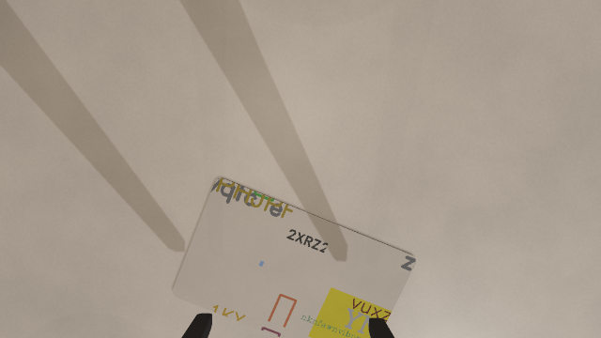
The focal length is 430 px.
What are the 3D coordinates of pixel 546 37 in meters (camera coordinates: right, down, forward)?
(0.089, -0.048, 0.156)

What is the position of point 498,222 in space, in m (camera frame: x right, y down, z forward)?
(0.078, 0.021, 0.170)

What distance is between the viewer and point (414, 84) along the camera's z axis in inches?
6.28

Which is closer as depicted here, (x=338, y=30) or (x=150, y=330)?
(x=338, y=30)

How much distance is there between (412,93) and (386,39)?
22mm

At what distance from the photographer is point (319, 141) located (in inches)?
6.45

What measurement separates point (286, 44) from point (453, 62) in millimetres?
61

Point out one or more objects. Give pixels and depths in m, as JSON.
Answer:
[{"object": "card", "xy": [288, 268], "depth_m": 0.173}]

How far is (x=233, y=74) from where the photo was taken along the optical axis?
6.26 inches

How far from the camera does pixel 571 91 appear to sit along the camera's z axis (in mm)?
160

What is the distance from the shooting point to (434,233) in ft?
0.559

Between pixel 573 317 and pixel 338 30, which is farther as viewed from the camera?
pixel 573 317

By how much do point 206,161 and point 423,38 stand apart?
9.3 cm

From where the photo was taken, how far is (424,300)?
0.176 m

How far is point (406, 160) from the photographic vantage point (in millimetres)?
165

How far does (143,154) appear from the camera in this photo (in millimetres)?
165
